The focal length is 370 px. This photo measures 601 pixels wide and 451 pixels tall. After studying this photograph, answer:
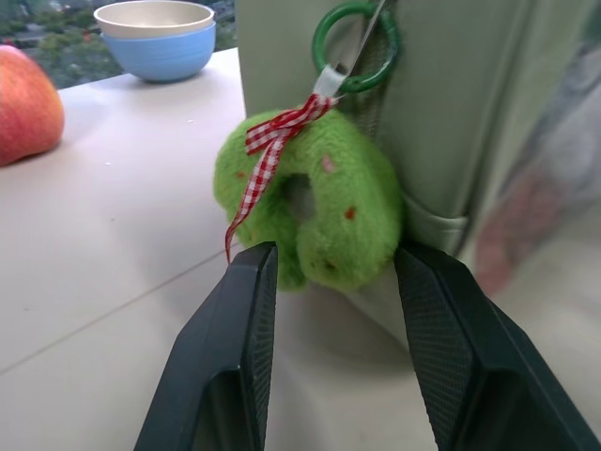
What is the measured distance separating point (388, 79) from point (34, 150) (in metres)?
0.317

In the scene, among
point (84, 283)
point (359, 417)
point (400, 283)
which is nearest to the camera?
point (400, 283)

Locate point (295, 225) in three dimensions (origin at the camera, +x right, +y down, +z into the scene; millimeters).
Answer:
(-2, -1, 115)

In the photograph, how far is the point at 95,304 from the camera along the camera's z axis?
0.596 ft

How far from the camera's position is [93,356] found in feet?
0.520

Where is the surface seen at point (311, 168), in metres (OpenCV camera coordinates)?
(0.002, -0.015, 0.093)

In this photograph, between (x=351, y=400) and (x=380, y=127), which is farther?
(x=351, y=400)

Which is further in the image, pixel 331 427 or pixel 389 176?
pixel 331 427

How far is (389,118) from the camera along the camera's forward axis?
9.3 cm

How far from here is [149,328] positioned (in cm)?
16.9

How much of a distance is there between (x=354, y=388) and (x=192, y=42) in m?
0.406

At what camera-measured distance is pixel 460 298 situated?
0.070m

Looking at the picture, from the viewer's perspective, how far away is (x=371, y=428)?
0.126 meters

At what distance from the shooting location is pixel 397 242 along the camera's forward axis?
9.5cm

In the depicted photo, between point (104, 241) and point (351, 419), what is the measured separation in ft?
0.569

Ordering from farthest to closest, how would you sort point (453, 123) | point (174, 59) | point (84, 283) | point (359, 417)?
point (174, 59) > point (84, 283) > point (359, 417) > point (453, 123)

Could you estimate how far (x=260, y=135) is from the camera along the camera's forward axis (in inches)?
4.24

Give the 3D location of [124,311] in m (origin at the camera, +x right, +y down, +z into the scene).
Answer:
(-0.086, 0.040, 0.178)

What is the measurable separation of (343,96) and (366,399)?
0.347 feet

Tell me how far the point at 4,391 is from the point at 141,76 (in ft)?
1.272

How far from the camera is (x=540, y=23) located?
0.062 metres

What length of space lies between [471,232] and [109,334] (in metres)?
0.158

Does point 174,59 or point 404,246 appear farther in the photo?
point 174,59
